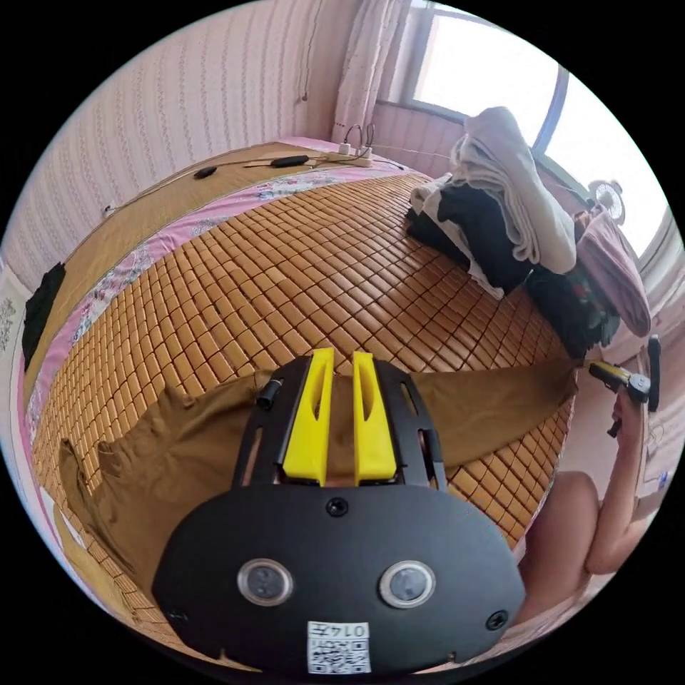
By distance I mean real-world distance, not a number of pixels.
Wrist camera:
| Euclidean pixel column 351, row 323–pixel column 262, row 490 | 23 centimeters |
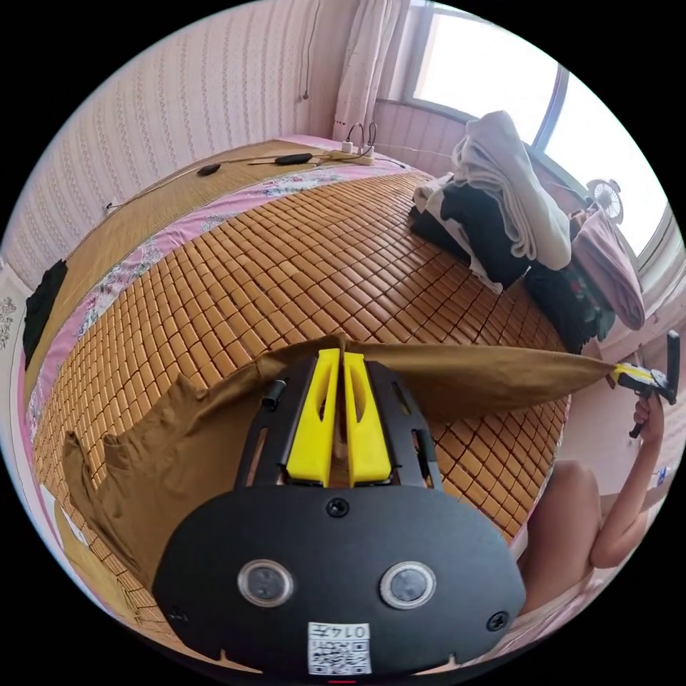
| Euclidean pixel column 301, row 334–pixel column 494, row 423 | 30 centimeters |
